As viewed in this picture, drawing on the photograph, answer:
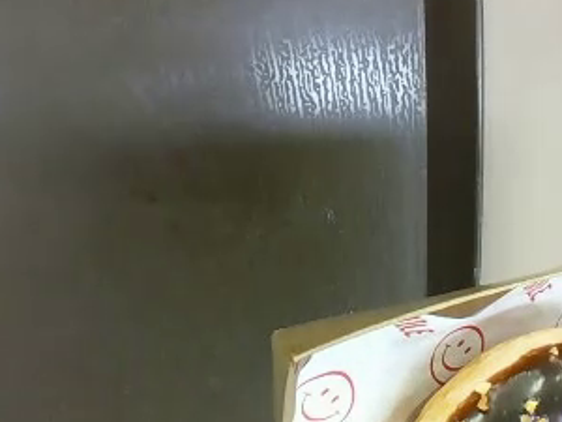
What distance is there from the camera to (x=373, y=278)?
0.324 meters

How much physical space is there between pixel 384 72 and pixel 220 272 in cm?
12.0

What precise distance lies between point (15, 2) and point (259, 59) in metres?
0.113

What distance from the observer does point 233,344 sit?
0.326 m

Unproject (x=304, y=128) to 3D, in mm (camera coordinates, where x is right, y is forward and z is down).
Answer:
(10, 304, -37)

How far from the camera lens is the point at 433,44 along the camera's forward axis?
0.297 meters

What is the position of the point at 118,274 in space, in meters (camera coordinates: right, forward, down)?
(-0.076, 0.313, 0.029)

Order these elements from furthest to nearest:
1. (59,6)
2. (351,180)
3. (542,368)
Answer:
(351,180)
(59,6)
(542,368)

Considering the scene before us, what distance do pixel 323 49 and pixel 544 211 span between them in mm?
137

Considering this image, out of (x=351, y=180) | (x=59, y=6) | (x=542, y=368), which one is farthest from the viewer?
(x=351, y=180)

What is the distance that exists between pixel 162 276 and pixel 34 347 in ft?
0.249

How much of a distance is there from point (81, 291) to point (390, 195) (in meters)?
0.153

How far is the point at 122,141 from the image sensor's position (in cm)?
29.9

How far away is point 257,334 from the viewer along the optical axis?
32.6cm

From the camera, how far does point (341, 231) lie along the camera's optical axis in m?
0.316

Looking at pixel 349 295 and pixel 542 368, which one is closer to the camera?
pixel 542 368

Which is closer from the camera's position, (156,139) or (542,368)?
(542,368)

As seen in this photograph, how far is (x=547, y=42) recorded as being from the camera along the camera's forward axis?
30.5 centimetres

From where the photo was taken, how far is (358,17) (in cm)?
29.4

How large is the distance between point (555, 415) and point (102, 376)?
0.245 metres

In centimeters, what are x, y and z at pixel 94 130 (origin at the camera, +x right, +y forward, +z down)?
(-8.3, 29.6, -3.7)

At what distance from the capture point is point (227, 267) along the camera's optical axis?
1.038ft
